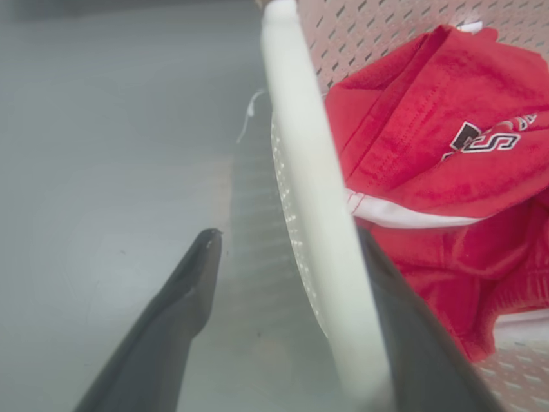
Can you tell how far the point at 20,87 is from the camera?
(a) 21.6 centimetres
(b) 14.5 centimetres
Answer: (a)
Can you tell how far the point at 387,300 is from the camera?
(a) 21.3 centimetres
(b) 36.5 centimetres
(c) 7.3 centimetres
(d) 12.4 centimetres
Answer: (c)
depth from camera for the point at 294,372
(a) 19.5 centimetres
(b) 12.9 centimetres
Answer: (a)
